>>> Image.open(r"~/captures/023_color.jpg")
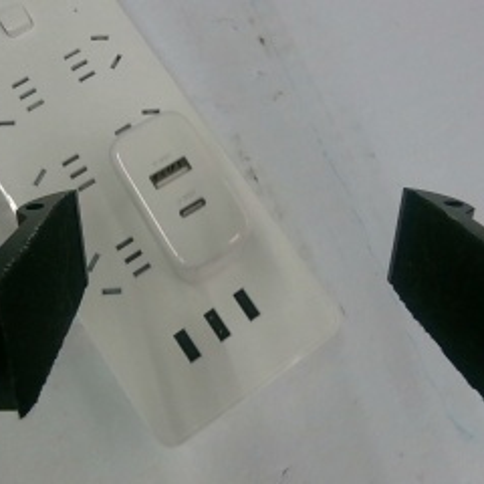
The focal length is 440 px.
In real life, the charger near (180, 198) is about 6.5 cm long.
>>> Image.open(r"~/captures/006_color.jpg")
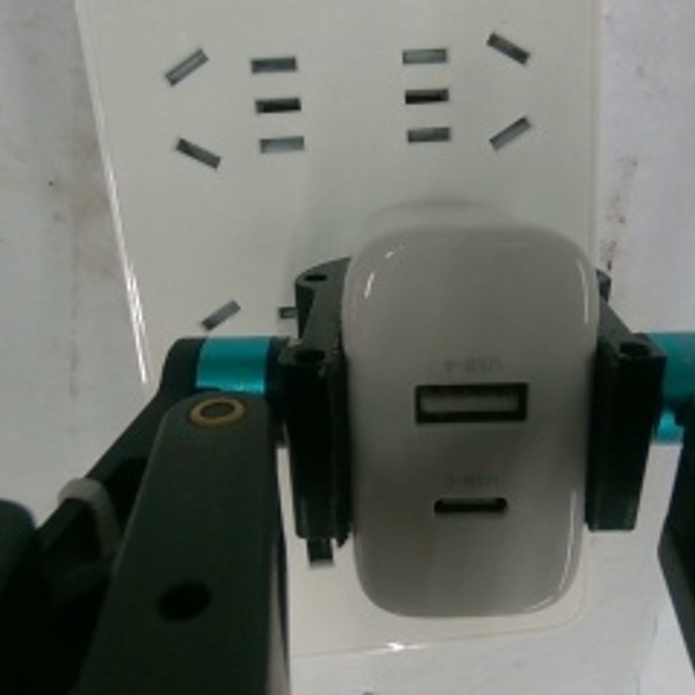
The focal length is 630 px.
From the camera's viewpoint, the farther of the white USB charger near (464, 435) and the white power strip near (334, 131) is the white power strip.
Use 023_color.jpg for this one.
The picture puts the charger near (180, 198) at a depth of 17.9 cm.
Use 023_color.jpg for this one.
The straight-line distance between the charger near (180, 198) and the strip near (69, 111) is 6.1 cm.
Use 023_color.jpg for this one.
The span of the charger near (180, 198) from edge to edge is 3.7 cm.
